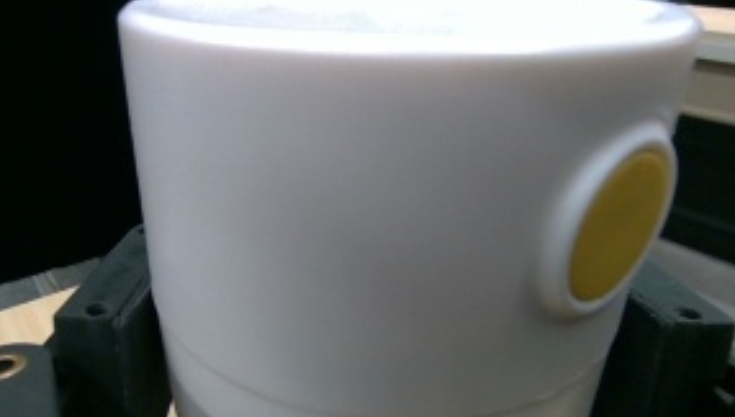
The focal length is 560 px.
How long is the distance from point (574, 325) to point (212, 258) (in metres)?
0.04

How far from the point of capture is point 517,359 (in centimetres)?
6.3

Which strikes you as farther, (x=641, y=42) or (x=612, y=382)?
(x=612, y=382)

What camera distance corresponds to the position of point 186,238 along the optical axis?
0.198 feet

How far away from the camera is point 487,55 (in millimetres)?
47

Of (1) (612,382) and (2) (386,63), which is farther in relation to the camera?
(1) (612,382)

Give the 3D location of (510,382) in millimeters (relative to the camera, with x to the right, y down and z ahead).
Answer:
(16, 19, 64)

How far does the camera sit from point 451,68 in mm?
47

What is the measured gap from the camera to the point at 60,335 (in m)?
0.07

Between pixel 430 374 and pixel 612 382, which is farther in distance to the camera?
pixel 612 382

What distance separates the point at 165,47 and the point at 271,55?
12 millimetres

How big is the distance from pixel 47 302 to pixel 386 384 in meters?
0.55

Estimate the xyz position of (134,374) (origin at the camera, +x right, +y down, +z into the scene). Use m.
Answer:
(-0.033, 0.023, 0.075)

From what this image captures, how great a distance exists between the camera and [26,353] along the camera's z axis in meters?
0.07

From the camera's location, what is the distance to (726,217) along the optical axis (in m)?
1.32

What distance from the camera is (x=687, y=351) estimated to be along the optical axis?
79 mm

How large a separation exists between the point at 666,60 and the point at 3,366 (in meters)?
0.08

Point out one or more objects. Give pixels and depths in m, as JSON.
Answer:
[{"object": "round yellow button", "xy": [612, 225], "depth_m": 0.060}, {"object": "broad lid", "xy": [384, 202], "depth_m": 0.052}]
